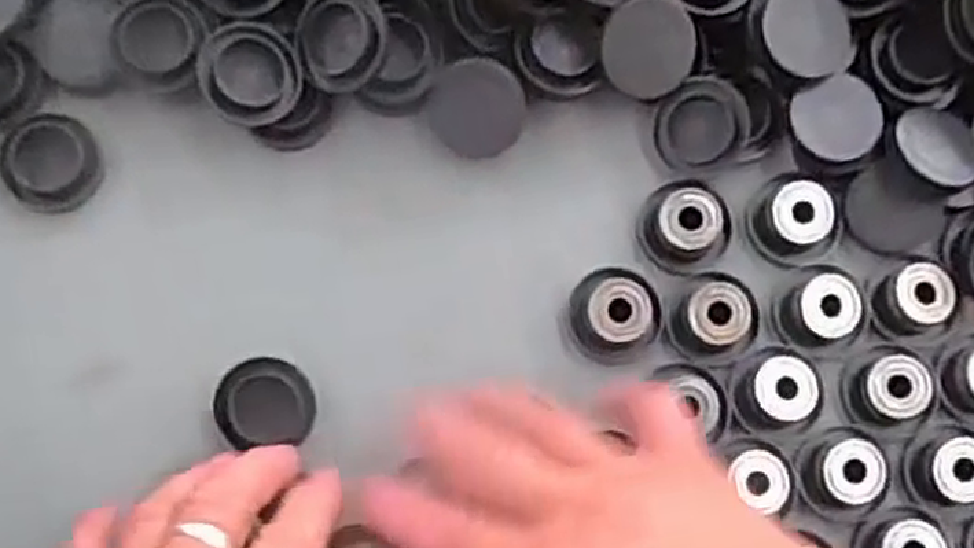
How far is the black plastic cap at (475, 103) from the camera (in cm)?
37.1
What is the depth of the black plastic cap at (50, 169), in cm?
36.2
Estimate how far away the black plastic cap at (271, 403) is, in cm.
35.6
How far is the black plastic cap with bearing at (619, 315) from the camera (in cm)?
37.1
